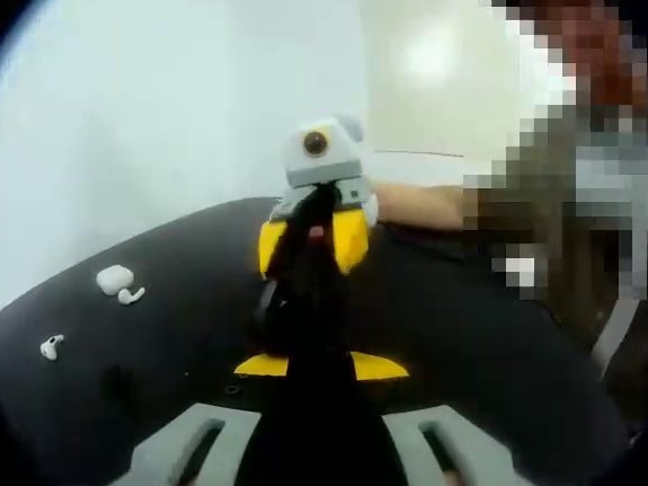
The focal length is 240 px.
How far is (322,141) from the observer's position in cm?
21.0

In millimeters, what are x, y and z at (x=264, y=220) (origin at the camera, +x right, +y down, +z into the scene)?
(-119, -45, 466)

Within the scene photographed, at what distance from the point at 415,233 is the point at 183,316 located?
0.301 meters

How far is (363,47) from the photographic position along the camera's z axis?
1.957ft

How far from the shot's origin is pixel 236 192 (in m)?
0.828

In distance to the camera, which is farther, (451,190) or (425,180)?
(425,180)

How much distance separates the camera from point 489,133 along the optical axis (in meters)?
0.621

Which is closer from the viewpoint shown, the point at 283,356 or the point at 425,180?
the point at 283,356

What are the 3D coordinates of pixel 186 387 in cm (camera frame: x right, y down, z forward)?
(-7.4, 7.8, 9.5)

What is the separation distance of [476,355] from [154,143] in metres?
0.702

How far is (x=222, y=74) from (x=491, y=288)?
2.999 ft

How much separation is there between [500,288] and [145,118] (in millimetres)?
731

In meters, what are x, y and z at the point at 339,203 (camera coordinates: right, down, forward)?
(0.012, -0.031, 0.186)

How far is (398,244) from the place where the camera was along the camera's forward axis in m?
0.296

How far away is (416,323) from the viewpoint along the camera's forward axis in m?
0.148

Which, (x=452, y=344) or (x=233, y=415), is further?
(x=452, y=344)

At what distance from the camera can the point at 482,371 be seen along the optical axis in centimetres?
9.4

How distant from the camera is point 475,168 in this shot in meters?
0.690

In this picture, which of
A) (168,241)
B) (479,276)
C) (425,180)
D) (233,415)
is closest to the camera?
(233,415)

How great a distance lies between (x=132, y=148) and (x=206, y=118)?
0.290 m

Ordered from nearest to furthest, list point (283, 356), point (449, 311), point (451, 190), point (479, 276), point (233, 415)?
point (233, 415)
point (283, 356)
point (449, 311)
point (479, 276)
point (451, 190)

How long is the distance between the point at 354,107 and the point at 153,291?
0.754m

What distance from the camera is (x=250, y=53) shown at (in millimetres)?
645
